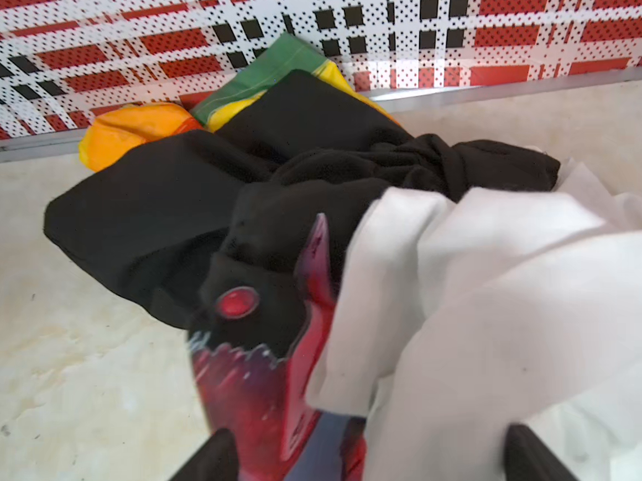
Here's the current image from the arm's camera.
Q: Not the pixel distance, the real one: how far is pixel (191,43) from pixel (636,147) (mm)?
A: Around 478 millimetres, point to point.
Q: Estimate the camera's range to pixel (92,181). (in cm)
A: 37.2 centimetres, roughly.
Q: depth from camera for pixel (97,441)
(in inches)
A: Depth: 13.3 inches.
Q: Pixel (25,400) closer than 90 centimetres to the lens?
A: Yes.
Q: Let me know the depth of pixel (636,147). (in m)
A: Its depth is about 0.329 metres.
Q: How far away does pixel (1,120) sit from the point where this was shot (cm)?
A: Estimated at 53.5 centimetres.
